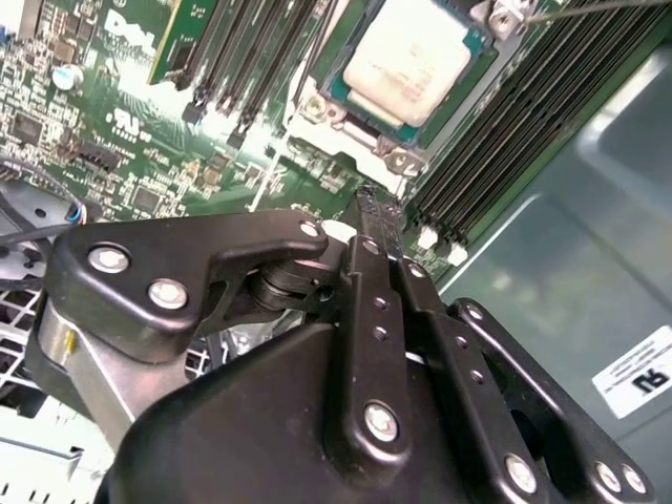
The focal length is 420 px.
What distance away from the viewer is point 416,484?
64mm

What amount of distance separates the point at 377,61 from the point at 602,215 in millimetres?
113

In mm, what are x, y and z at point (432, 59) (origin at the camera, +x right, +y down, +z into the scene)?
(41, -79, 172)

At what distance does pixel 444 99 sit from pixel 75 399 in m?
0.176

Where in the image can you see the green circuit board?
(138, 126)

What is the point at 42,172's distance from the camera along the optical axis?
201mm

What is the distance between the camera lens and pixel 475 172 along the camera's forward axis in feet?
0.679

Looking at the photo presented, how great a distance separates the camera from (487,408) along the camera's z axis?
0.076 m

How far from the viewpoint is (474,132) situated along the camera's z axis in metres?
0.196

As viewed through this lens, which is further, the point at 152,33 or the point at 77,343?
the point at 152,33

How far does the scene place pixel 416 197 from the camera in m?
0.213

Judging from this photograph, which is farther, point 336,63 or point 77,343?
point 336,63

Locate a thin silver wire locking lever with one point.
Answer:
(588, 12)

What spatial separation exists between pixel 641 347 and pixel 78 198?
23.5cm

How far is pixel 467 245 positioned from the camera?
0.218m

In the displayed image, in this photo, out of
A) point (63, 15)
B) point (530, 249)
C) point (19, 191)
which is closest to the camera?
point (63, 15)

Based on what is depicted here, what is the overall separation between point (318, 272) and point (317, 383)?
44 millimetres

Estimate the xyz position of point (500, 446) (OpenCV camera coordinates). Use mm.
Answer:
(27, 33, 68)

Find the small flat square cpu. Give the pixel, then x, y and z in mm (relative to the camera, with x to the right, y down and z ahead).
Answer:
(415, 55), at (33, -80, 171)

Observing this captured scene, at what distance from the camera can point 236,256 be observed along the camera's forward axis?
0.302 feet
